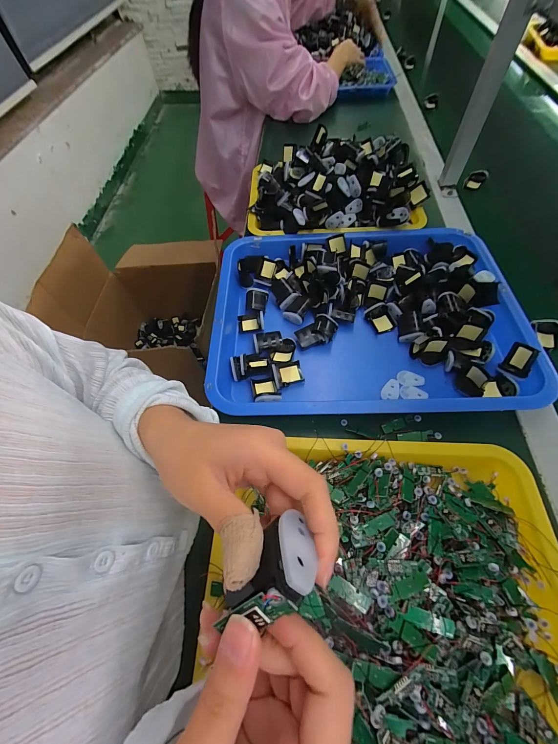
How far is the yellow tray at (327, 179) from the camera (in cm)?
56.1
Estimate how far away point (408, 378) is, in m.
0.403
